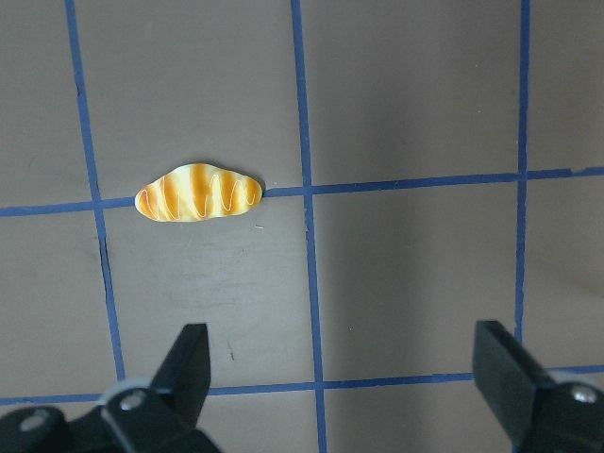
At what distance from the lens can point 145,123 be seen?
481 mm

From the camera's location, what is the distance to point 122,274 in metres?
0.512

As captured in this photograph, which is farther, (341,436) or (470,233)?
(341,436)

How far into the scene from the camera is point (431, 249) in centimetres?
50.4

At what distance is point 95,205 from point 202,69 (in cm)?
19.4

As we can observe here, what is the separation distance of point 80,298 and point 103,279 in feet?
0.121

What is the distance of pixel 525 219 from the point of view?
496mm

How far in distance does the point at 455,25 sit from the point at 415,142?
125mm

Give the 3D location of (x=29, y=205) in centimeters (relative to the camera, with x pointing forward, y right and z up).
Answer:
(49.9, -31.7, 2.2)

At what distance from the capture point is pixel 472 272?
508 mm

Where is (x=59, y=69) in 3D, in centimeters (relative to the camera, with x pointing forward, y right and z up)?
(47.2, -26.8, 16.7)

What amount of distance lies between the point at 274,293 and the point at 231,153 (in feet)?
0.547

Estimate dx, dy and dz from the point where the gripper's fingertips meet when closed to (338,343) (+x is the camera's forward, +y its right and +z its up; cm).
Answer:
(36.6, 2.3, -10.2)

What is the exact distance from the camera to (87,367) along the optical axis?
53.4 centimetres

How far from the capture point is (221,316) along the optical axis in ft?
1.708

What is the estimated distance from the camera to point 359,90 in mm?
473

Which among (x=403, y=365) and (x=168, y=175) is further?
(x=403, y=365)

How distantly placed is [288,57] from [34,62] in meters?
0.272

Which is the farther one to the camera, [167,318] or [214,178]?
[167,318]

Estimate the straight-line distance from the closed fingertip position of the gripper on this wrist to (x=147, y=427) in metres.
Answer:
0.083

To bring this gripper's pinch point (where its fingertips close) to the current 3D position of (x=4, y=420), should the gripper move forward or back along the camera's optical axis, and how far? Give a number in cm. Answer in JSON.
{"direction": "back", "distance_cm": 6.6}

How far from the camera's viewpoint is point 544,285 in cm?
50.9

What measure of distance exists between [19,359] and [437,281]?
509 mm

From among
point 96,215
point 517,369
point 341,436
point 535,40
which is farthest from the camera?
point 341,436

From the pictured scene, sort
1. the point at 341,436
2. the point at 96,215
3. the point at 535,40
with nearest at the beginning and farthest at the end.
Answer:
the point at 535,40 < the point at 96,215 < the point at 341,436

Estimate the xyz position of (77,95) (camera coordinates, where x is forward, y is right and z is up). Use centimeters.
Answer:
(47.7, -25.1, 14.0)

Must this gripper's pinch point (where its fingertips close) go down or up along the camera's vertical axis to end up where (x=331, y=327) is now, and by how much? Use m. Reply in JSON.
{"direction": "down", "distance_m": 0.082}
